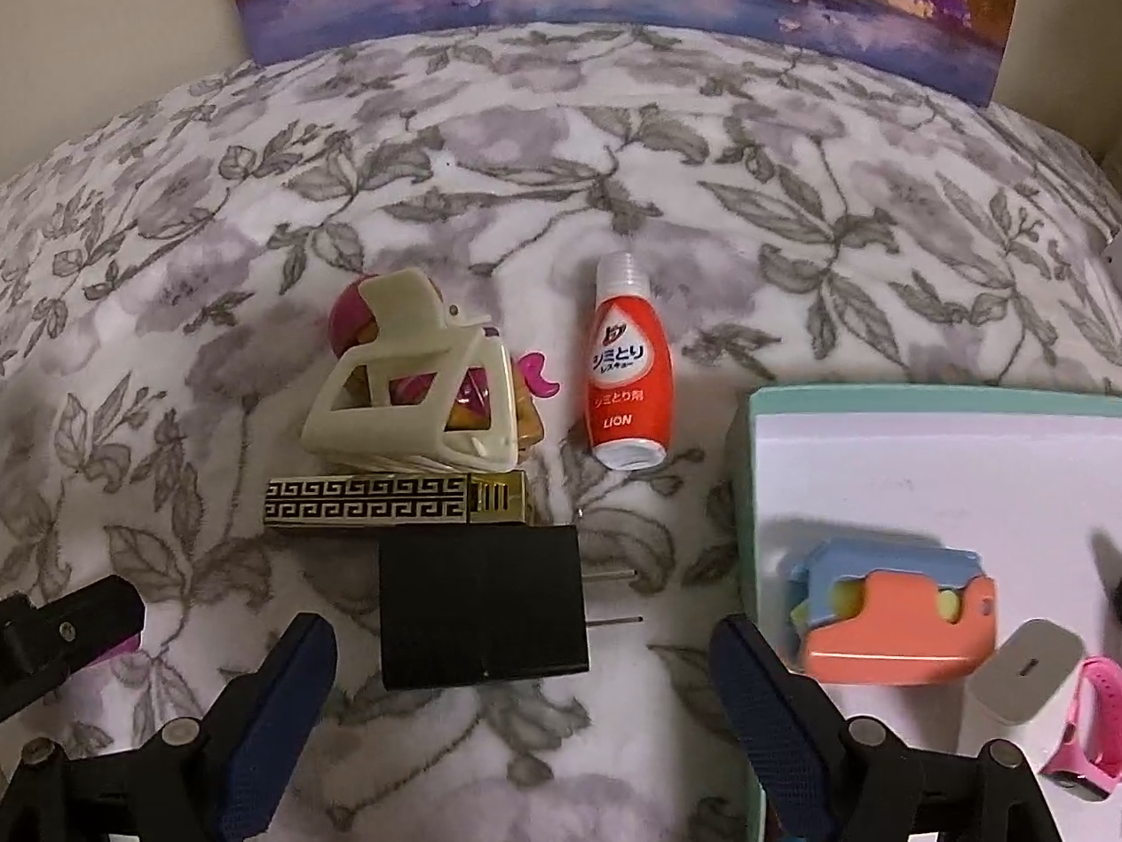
the teal-rimmed white tray z-depth ... 0.134 m
the black plug adapter z-depth ... 0.128 m
the red-and-white bottle z-depth ... 0.155 m
the gold-and-black patterned case z-depth ... 0.150 m
the pink-and-brown toy z-depth ... 0.165 m
